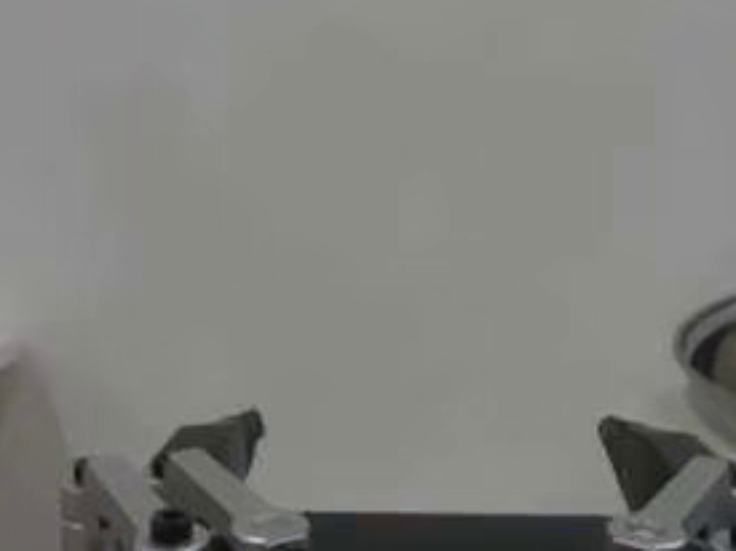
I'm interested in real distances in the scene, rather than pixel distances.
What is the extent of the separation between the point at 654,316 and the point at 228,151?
345 millimetres

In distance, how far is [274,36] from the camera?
651 millimetres

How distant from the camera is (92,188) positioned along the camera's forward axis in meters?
0.683

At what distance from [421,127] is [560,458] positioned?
27.7cm

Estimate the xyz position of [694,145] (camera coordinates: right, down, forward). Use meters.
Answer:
(0.241, -0.096, 0.635)

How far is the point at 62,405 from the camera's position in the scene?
2.339ft

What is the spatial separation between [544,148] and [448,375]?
0.616 ft

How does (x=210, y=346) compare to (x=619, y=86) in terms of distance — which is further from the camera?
(x=210, y=346)

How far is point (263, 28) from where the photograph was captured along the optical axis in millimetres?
651

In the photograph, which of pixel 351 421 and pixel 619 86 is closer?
pixel 619 86

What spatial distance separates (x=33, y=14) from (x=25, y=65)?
3.9 cm

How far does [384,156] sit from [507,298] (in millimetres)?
142

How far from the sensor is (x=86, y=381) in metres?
0.708

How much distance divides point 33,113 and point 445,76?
317mm

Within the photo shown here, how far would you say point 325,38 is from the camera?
2.127 feet

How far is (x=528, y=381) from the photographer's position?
67.7cm

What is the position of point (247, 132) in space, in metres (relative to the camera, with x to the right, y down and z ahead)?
(-0.091, -0.109, 0.665)

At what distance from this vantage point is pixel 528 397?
680 mm

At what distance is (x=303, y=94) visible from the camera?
657 mm

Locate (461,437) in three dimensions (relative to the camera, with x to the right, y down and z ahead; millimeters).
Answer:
(73, 124, 690)
